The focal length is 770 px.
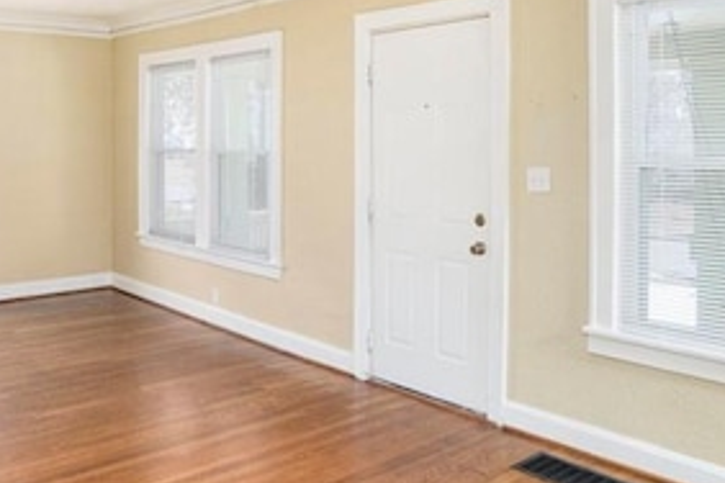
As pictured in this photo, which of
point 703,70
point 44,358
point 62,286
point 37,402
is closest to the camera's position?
point 703,70

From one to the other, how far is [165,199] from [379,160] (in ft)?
8.78

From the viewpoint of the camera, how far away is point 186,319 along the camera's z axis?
6.09 meters

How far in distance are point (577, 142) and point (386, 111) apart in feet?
3.99

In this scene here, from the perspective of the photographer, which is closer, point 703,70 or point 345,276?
point 703,70

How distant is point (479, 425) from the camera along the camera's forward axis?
13.6ft

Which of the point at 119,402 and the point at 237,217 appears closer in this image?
the point at 119,402

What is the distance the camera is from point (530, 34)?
379 cm

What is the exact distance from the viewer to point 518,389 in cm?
405

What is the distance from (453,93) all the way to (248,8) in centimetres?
194

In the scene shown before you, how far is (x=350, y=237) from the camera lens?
4.82 m

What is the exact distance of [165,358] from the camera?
507 cm

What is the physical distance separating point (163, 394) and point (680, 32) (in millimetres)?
3182

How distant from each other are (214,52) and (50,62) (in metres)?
1.86

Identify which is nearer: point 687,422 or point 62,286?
point 687,422

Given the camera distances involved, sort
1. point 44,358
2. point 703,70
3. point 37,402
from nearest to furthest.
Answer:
point 703,70 → point 37,402 → point 44,358

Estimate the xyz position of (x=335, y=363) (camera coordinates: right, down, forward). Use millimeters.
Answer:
(-196, 733, 4971)

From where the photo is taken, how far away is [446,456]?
3.76 meters

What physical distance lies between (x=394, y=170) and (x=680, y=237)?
1597 mm

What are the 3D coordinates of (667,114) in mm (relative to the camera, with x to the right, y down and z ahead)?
(1272, -561, 3441)

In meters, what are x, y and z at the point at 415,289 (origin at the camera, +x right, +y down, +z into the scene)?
(0.27, 0.24, 4.51)

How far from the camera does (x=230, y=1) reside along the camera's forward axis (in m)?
5.38

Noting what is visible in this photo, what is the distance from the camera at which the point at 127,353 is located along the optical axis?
5.15m
